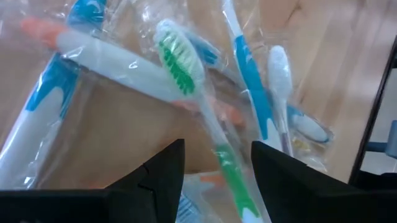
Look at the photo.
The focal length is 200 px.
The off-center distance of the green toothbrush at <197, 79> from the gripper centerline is 0.011 meters left.
